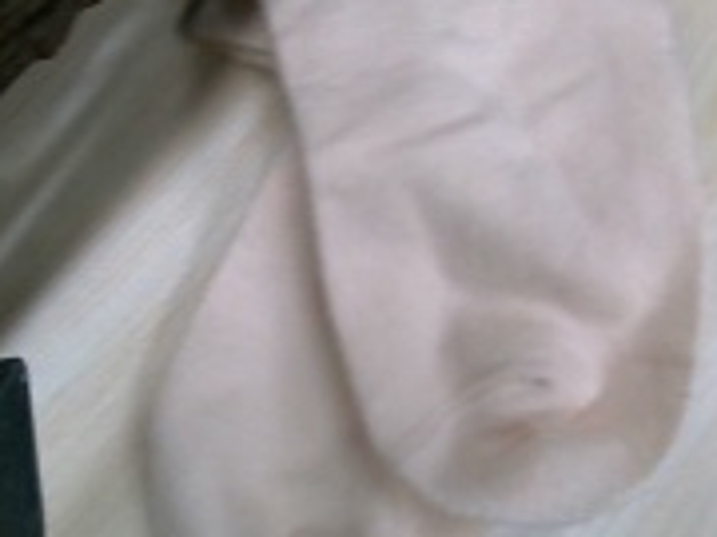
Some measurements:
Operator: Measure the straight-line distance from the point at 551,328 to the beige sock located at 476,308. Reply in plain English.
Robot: ~2.0cm
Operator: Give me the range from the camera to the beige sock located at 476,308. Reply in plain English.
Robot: Close to 20.0cm.
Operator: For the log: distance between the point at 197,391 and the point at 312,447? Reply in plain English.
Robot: Somewhere around 2.8cm.
